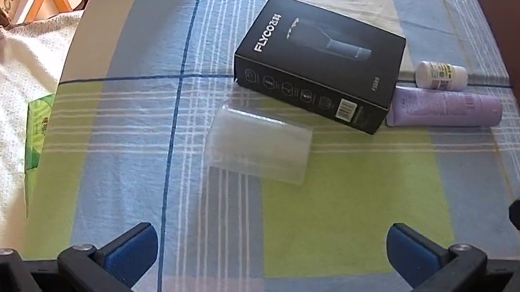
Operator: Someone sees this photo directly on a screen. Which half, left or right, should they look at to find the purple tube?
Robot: Right.
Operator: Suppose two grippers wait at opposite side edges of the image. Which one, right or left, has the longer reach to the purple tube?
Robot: Left.
